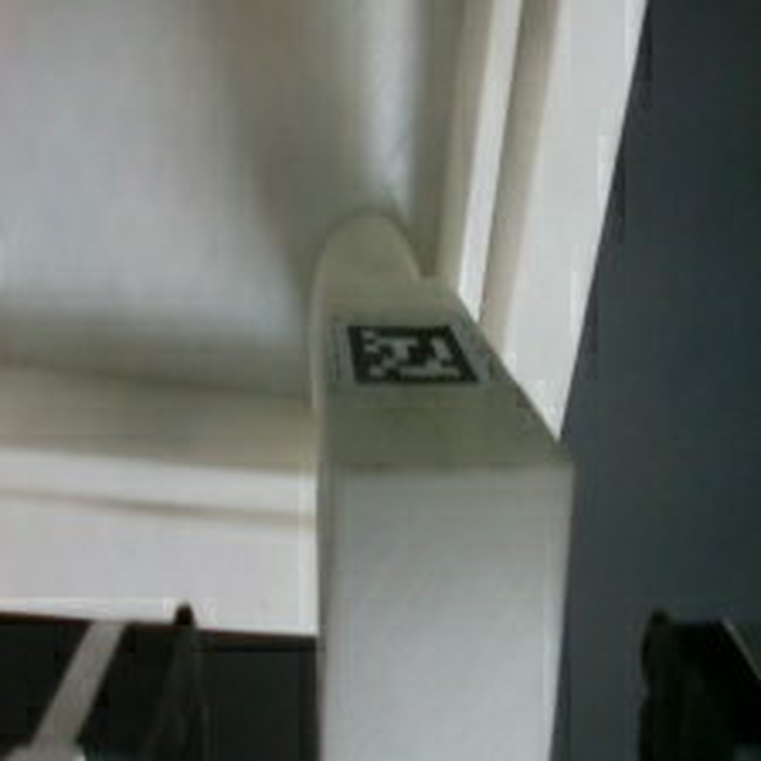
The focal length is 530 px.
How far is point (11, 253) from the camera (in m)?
0.139
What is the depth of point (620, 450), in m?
0.188
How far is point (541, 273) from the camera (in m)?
0.134
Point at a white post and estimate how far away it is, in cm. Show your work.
Location: (446, 497)
Endpoints: (321, 489), (569, 489)
Span in pixels = 569 − 321 = 248 px
Real span ≈ 3.0 cm
Depth = focal length × real span ÷ span in pixels = 530 × 3.0 ÷ 248 = 6.4 cm
